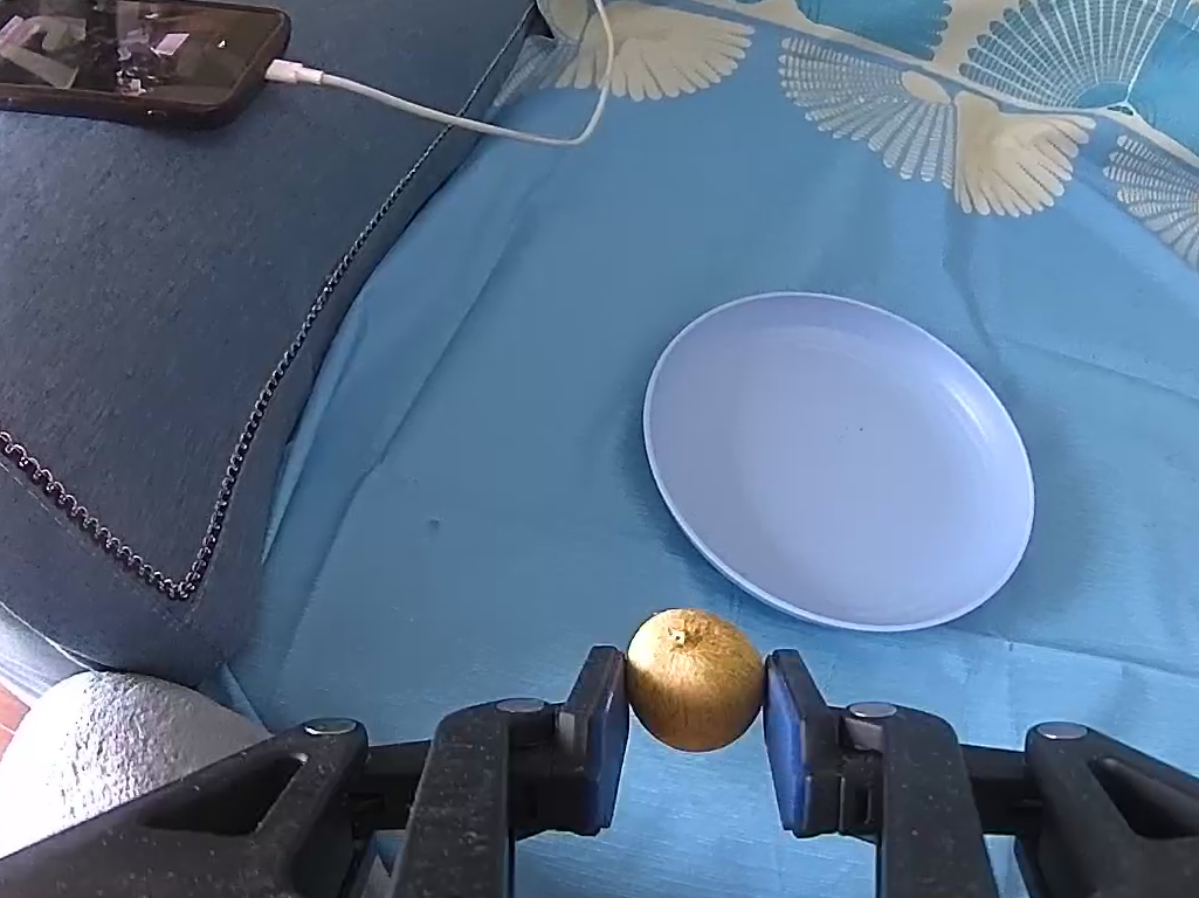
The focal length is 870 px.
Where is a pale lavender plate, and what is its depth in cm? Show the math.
Position in the image: (712, 449)
Endpoints: (656, 364), (1019, 561)
Apparent size = √((1019 - 656)² + (561 - 364)²) = 413 px
Physical size ≈ 19.3 cm
Depth = focal length × physical size / apparent size = 870 × 19.3 / 413 = 40.7 cm
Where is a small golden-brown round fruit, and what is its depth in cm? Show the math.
Position in the image: (695, 679)
Endpoints: (695, 609), (695, 752)
Apparent size = 752 - 609 = 143 px
Physical size ≈ 2.3 cm
Depth = focal length × physical size / apparent size = 870 × 2.3 / 143 = 14.0 cm
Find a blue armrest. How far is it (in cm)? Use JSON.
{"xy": [81, 285], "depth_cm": 22.8}
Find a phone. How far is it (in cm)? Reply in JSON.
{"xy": [110, 57], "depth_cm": 25.4}
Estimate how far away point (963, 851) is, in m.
0.071
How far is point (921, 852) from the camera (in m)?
0.071
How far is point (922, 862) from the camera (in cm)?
7.0
